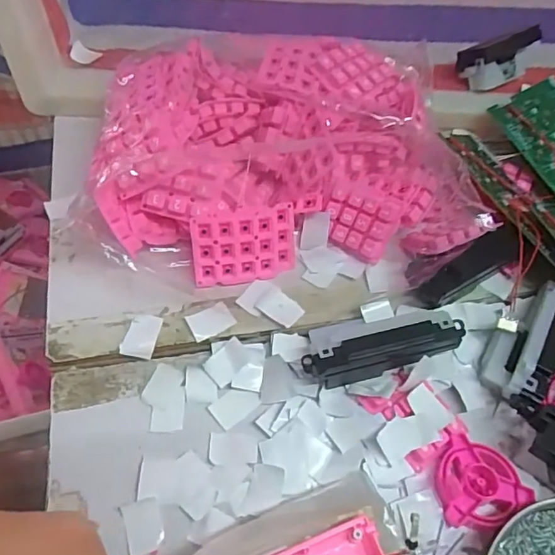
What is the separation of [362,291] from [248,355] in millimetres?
97

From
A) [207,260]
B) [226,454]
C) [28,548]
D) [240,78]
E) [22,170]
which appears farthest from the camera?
[22,170]

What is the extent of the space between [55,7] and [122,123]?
0.166 metres

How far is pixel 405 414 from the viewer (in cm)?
32.7

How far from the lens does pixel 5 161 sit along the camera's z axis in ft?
3.886

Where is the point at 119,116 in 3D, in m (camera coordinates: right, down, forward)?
(-0.111, -0.113, 0.355)

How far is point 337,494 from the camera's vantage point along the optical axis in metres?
0.284

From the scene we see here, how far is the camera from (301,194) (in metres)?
0.378

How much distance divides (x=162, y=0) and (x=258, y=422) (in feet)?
1.540

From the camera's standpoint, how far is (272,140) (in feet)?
1.190

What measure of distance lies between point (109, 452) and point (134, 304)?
96 millimetres

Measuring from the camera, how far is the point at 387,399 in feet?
1.076

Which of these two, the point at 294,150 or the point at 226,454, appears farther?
the point at 294,150

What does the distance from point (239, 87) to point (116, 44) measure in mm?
172

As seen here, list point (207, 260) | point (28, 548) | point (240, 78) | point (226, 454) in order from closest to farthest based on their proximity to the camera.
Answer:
point (28, 548) < point (226, 454) < point (207, 260) < point (240, 78)

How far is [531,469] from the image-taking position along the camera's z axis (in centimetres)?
32.2

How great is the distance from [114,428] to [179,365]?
0.057m

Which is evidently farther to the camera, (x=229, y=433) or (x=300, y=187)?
(x=300, y=187)

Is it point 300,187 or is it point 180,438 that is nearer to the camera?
point 180,438

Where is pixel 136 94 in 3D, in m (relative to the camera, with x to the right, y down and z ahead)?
(-0.102, -0.131, 0.363)

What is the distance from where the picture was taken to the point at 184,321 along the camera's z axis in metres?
0.344

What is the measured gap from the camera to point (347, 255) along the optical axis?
383mm

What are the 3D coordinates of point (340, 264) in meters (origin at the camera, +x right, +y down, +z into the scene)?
(0.048, -0.010, 0.380)
